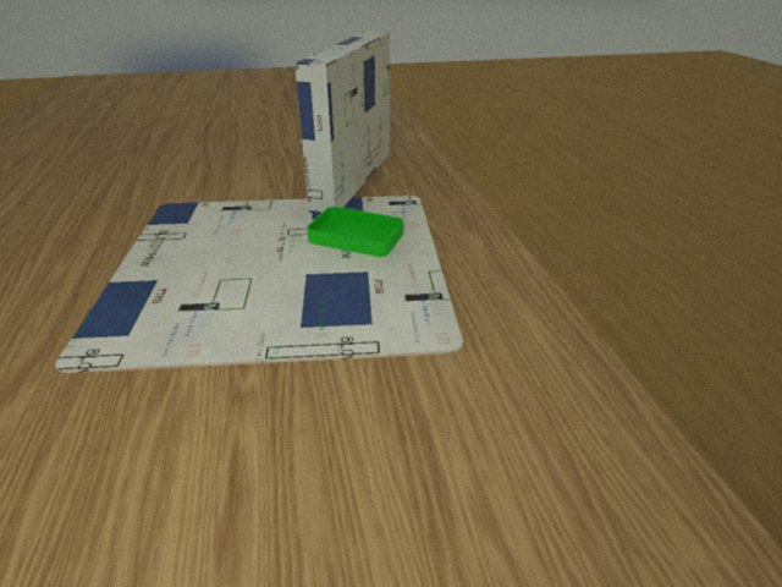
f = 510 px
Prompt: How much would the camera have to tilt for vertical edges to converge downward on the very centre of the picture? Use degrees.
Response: 55°

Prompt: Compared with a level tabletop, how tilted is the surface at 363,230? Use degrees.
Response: 1°

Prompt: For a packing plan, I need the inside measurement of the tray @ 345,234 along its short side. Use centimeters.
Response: 5.8 centimeters

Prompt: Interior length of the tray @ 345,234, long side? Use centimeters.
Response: 8.8 centimeters

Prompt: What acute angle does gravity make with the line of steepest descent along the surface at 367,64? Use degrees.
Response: 0°

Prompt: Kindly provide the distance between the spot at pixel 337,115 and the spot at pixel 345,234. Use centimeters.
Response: 12.8 centimeters

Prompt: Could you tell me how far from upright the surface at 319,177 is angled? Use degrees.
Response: 0°

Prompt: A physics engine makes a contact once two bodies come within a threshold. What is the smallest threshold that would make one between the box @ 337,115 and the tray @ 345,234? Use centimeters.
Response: 0.6 centimeters

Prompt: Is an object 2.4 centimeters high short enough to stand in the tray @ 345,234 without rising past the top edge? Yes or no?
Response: no

